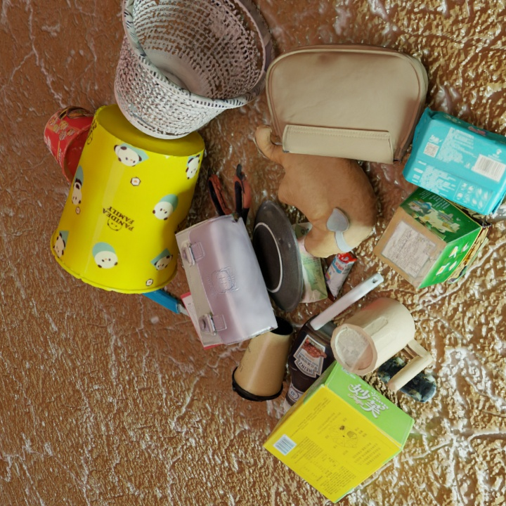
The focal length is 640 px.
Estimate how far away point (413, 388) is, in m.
0.942
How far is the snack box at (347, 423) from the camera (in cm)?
103.9
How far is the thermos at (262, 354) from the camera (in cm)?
110.9
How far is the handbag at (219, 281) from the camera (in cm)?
103.9
